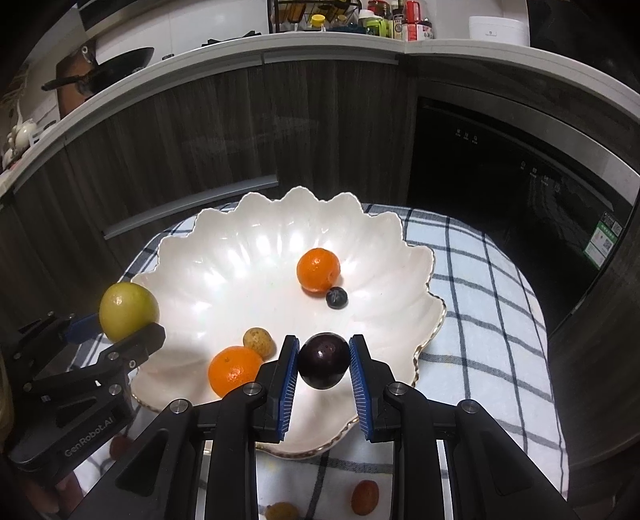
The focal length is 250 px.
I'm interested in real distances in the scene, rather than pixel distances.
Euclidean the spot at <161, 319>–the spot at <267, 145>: 52.2 cm
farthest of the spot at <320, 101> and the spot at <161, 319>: The spot at <320, 101>
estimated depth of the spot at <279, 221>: 30.0 cm
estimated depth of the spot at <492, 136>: 35.4 cm
